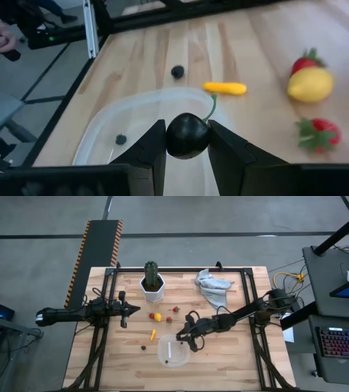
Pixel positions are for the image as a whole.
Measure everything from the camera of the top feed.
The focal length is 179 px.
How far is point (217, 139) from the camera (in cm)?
8.5
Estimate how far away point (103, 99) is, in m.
0.326
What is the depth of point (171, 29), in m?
0.453
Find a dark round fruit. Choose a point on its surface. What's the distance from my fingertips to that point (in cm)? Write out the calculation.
Where the fingertips would meet: at (191, 127), depth: about 10.9 cm
Dark round fruit: at (187, 135), depth: about 9.3 cm
Ahead = object depth - fingertip depth = 9.3 - 10.9 = -1.6 cm
Right of the fingertips: about -0.3 cm
Down from the fingertips: about 0.1 cm
Distance = sqrt(ahead^2 + right^2 + down^2) = sqrt((-1.6)^2 + (-0.3)^2 + 0.1^2) = 1.6 cm
